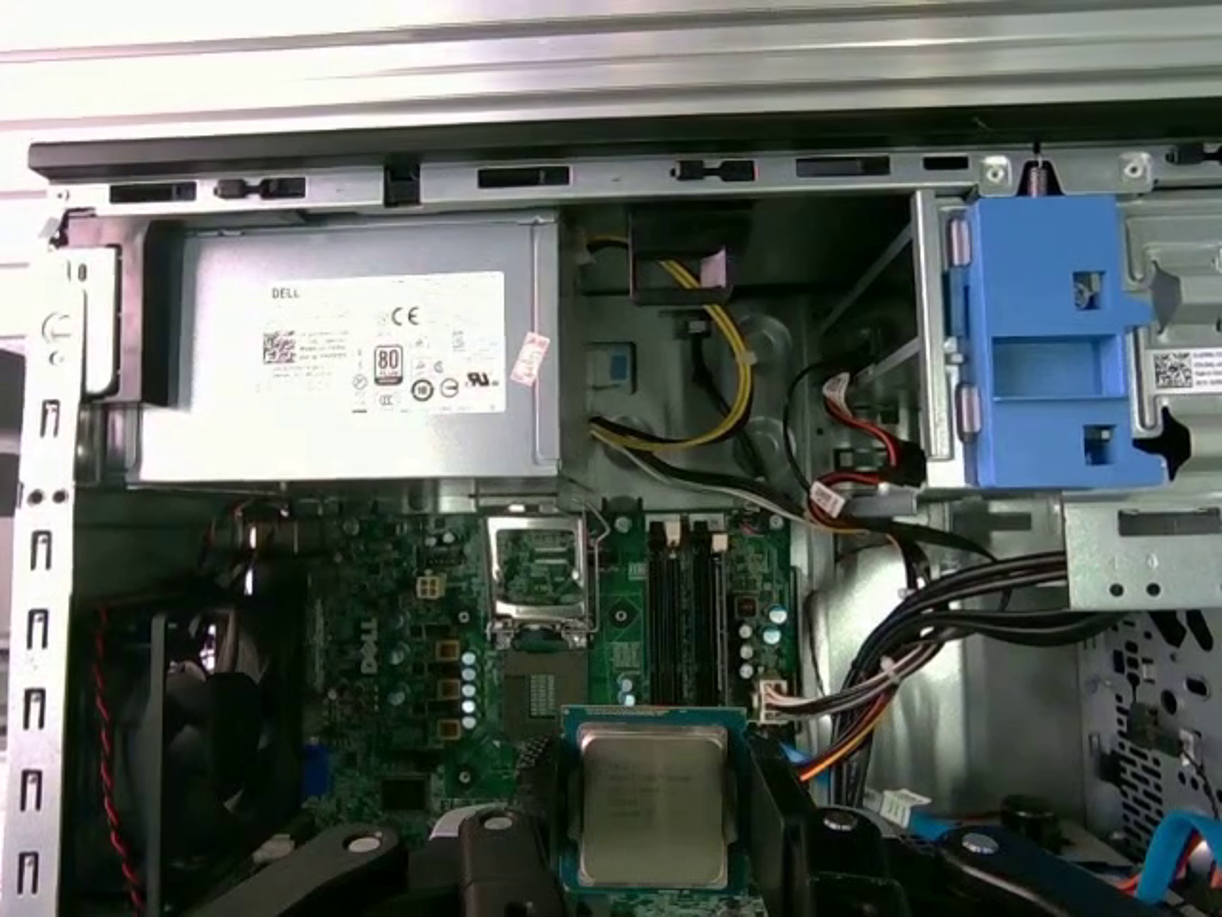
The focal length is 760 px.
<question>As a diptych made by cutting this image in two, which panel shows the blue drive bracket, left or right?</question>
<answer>right</answer>
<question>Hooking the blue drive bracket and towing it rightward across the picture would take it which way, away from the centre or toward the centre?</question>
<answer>away from the centre</answer>
